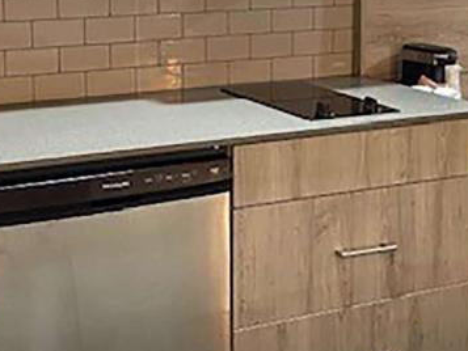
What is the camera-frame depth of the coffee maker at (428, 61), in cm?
386.7
